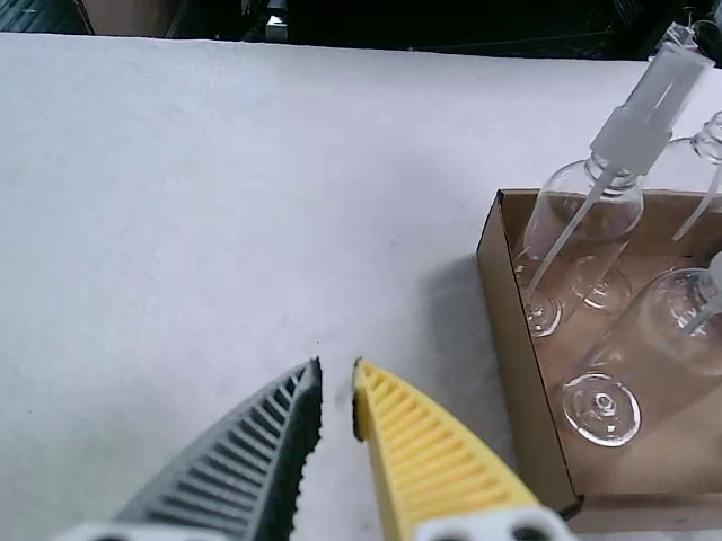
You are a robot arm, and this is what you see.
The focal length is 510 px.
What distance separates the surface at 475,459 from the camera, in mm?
101 mm
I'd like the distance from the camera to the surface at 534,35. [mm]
616 mm
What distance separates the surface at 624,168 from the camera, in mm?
197 mm
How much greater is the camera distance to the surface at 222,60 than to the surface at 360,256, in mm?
107 mm
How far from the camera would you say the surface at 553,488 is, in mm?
194 mm
